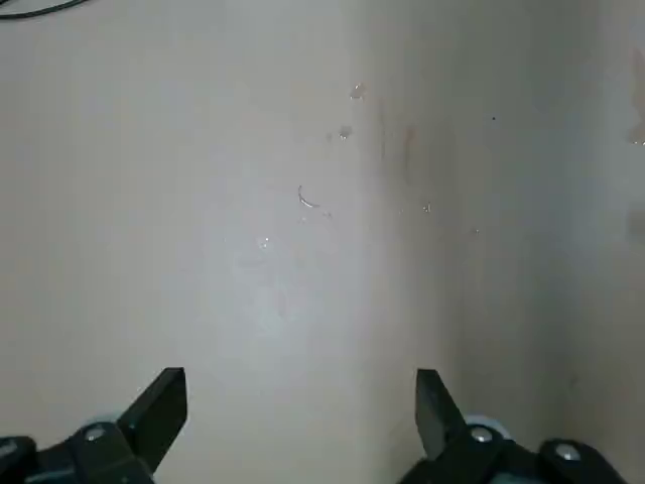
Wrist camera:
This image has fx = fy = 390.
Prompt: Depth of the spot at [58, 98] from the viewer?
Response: roughly 531 millimetres

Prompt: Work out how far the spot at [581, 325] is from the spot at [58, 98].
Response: roughly 792 millimetres

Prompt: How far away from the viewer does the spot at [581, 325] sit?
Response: roughly 548 millimetres

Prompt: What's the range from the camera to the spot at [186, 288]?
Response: roughly 574 millimetres

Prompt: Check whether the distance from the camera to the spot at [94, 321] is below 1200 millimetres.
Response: yes

